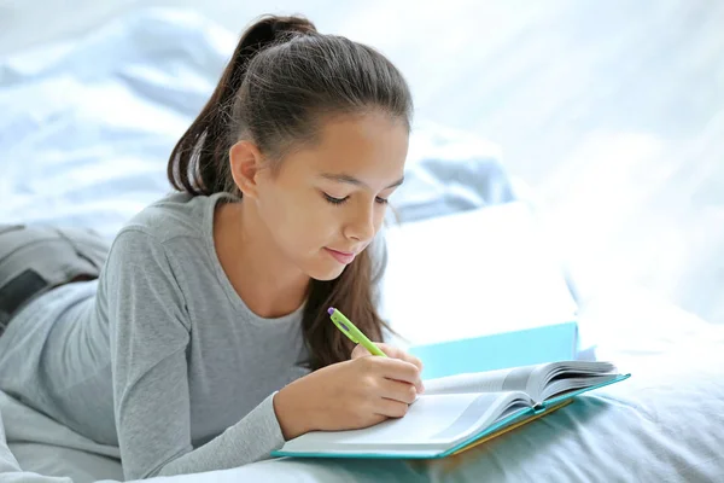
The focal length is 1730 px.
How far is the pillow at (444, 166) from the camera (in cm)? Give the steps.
Opposite edges: (391, 197), (516, 197)
True size: about 16.8 cm
Size in the image = 516 - 391 = 125 px
Depth = focal length * true size / size in the image = 1730 * 16.8 / 125 = 232.5 cm
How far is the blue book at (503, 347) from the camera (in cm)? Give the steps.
Opposite edges: (412, 354), (577, 332)
True size: about 18.1 cm
Size in the image = sqrt((577 - 412)^2 + (354 - 332)^2) = 166 px
Depth = focal length * true size / size in the image = 1730 * 18.1 / 166 = 188.6 cm
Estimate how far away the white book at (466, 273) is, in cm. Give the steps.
Opposite edges: (381, 309), (563, 277)
True size: about 21.8 cm
Size in the image = sqrt((563 - 381)^2 + (309 - 277)^2) = 185 px
Depth = focal length * true size / size in the image = 1730 * 21.8 / 185 = 203.9 cm
